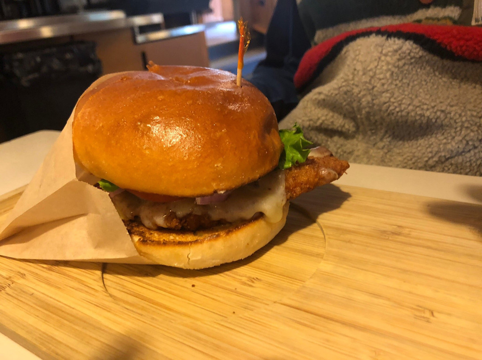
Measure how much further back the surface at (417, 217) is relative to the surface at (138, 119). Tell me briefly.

Around 1.8 inches, I think.

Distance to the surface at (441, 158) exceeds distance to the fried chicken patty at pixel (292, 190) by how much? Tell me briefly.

Something like 3.2 inches.

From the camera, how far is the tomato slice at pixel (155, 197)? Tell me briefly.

Depth: 10.5 inches.

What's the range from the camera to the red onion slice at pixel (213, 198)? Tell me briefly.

The camera is 10.9 inches from the red onion slice at pixel (213, 198).

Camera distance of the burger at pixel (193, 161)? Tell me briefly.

It's about 9.8 inches away.

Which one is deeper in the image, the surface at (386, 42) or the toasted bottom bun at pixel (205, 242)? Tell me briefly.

The surface at (386, 42) is farther.

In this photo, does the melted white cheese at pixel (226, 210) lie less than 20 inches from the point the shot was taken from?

yes

